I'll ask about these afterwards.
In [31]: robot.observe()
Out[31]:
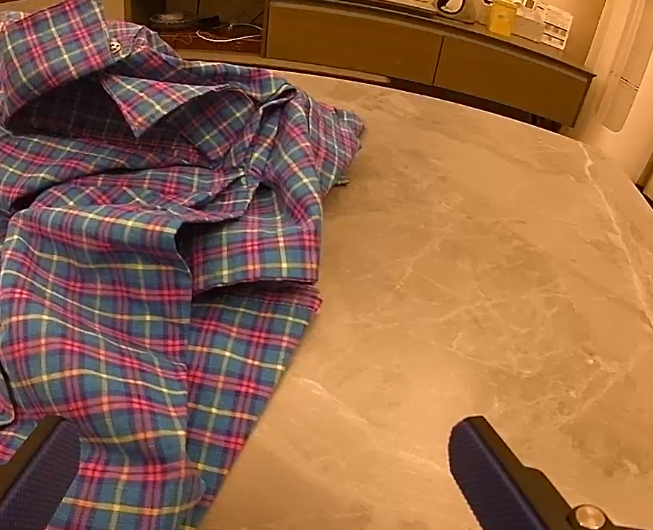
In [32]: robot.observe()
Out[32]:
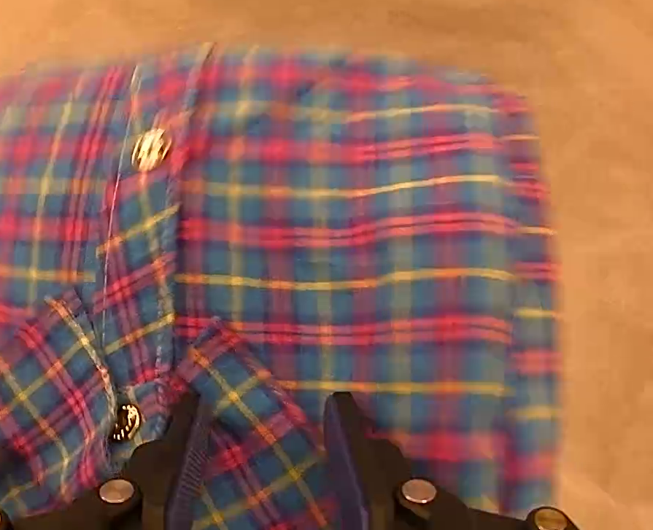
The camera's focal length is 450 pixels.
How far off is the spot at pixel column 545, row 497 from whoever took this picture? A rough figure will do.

The depth is 121 millimetres.

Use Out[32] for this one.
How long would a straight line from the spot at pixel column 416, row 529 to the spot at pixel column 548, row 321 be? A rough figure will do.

roughly 106 millimetres

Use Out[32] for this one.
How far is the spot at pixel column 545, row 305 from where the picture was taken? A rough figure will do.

154 millimetres or so.

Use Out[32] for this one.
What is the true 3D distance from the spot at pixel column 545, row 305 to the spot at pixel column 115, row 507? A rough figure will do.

I'd say 152 millimetres.

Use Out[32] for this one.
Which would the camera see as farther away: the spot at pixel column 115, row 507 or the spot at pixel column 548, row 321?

It would be the spot at pixel column 548, row 321.

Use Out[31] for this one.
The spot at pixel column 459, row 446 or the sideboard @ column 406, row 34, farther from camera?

I think the sideboard @ column 406, row 34.

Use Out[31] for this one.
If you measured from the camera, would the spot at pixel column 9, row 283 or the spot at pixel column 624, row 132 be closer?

The spot at pixel column 9, row 283 is the nearer one.

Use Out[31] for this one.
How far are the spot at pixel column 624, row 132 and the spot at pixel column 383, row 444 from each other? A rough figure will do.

Just about 1854 millimetres.

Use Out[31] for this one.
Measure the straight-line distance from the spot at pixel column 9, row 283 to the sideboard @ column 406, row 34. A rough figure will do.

Roughly 1473 millimetres.

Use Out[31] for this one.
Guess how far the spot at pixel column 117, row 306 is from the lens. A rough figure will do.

Somewhere near 209 millimetres.

